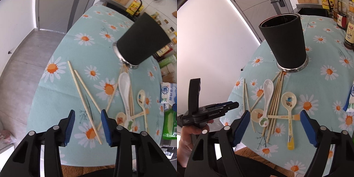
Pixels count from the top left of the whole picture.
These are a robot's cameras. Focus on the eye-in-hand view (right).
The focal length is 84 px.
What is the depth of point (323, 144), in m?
0.05
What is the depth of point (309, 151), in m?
0.16
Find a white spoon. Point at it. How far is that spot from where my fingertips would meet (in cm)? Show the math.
Where the fingertips would meet: pixel (275, 113), depth ~ 12.9 cm
White spoon: pixel (267, 95), depth ~ 25.6 cm
Forward = object depth - fingertip depth = 25.6 - 12.9 = 12.7 cm
Right of the fingertips ~ -2.1 cm
Down from the fingertips ~ -2.1 cm
Straight-line distance = sqrt(forward**2 + right**2 + down**2) = sqrt(12.7**2 + (-2.1)**2 + (-2.1)**2) = 13.0 cm
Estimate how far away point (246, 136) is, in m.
0.24
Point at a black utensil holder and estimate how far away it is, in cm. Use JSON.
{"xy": [286, 43], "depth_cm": 17.4}
